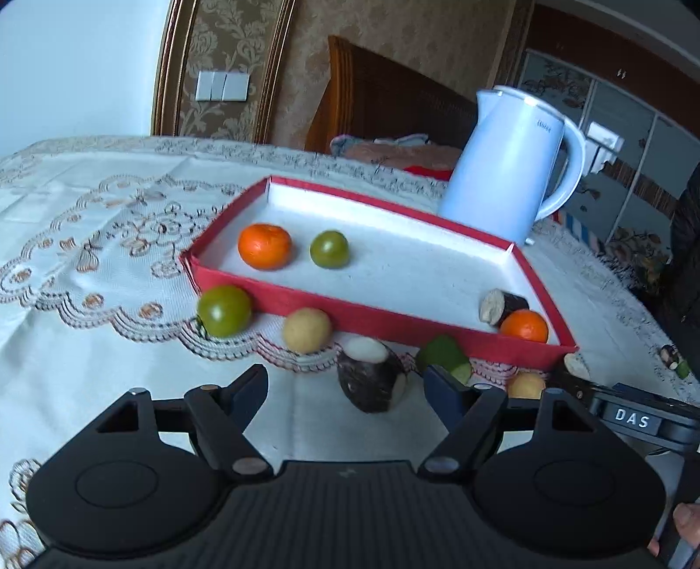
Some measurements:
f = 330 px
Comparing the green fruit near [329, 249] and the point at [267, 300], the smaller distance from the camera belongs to the point at [267, 300].
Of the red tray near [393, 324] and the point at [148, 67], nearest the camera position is the red tray near [393, 324].
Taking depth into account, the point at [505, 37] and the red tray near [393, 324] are 295.5 cm apart.
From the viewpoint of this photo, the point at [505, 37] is 184.2 cm away.
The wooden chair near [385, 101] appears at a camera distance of 125.2 cm.
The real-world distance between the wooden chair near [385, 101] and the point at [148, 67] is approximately 98.6 cm.
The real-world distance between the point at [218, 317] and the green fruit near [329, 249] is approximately 11.7 cm.
